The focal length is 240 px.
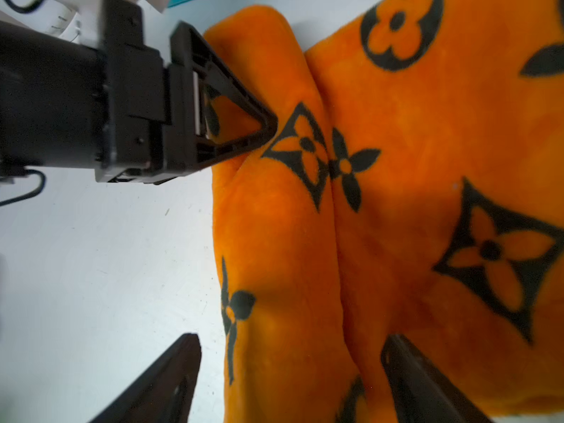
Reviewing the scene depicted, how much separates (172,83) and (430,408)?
0.149 metres

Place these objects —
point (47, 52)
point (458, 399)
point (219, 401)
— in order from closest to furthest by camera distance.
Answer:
point (458, 399) → point (47, 52) → point (219, 401)

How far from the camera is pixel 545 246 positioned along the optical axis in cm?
11.2

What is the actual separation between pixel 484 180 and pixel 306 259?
0.353 feet

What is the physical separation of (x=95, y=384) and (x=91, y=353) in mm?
29

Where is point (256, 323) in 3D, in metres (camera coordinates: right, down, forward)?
(-0.011, 0.047, 0.109)

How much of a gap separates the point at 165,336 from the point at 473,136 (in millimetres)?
277

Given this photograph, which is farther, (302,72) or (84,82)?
(302,72)

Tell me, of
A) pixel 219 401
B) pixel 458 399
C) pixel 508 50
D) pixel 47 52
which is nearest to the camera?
pixel 458 399

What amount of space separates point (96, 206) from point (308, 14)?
1.033 feet

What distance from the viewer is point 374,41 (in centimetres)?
17.1

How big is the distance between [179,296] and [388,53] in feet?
0.826

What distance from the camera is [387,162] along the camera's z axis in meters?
0.155

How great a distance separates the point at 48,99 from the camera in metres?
0.094

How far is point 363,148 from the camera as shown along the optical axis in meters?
0.164

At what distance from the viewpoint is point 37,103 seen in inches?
3.63

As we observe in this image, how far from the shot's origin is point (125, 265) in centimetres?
26.1

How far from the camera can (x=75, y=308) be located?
282 mm

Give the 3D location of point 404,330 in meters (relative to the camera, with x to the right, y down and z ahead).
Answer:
(0.070, 0.063, 0.133)

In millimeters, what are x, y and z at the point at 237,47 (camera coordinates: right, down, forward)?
(-29, -101, 158)

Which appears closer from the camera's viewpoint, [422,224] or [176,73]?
[176,73]

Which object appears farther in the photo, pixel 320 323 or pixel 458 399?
pixel 320 323

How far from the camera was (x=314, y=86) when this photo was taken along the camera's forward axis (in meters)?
0.163
